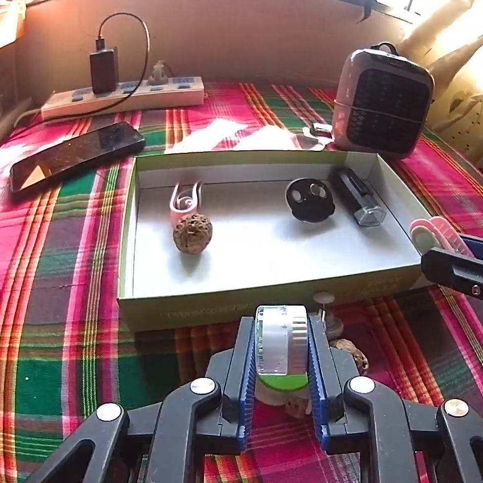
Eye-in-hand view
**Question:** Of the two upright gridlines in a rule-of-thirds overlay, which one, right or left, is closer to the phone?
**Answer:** left

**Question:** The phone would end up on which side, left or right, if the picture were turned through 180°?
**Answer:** right

